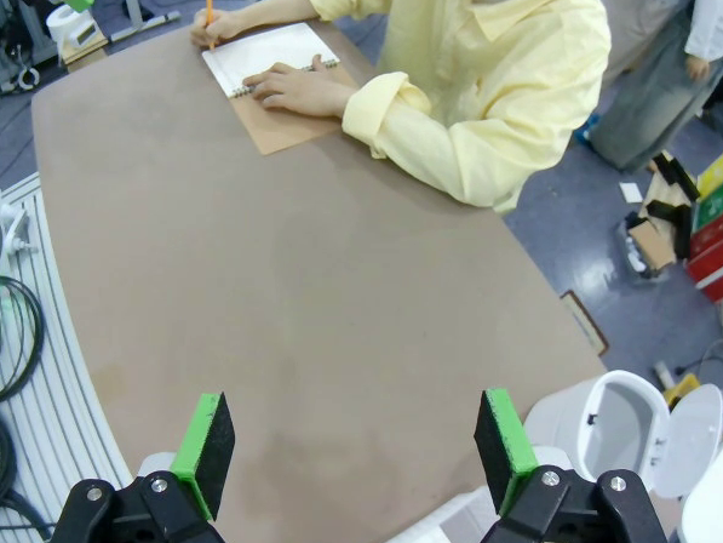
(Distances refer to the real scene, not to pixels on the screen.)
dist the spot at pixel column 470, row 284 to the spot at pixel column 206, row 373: 35 cm
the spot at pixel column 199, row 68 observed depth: 68 cm
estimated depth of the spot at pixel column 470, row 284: 57 cm
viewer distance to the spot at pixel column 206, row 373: 48 cm
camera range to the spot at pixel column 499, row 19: 56 cm
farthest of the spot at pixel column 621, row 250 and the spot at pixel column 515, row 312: the spot at pixel column 621, row 250
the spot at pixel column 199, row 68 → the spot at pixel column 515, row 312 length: 65 cm
